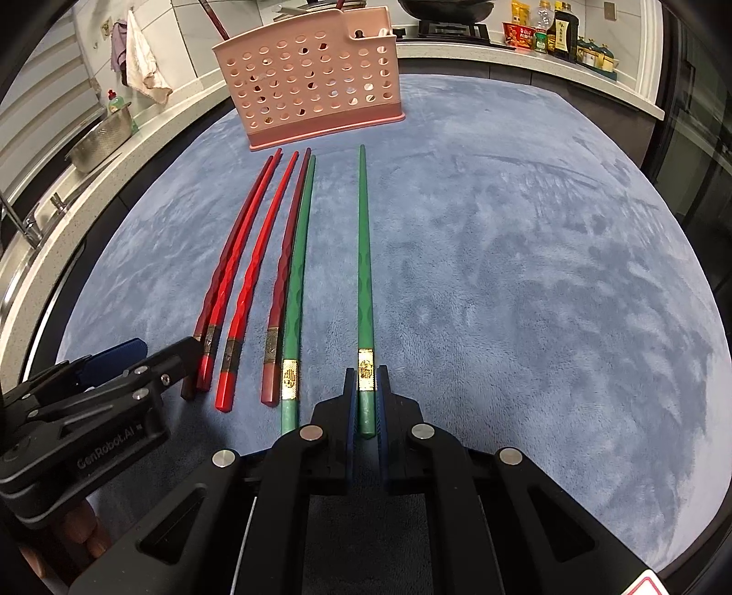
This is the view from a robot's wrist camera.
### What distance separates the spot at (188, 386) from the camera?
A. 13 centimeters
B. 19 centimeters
A.

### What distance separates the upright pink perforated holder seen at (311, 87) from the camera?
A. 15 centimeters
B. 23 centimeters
B.

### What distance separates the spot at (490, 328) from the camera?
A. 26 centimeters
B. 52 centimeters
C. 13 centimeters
C.

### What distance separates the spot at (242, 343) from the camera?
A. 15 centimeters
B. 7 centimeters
A.

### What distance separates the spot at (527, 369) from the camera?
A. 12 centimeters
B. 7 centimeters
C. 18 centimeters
A.

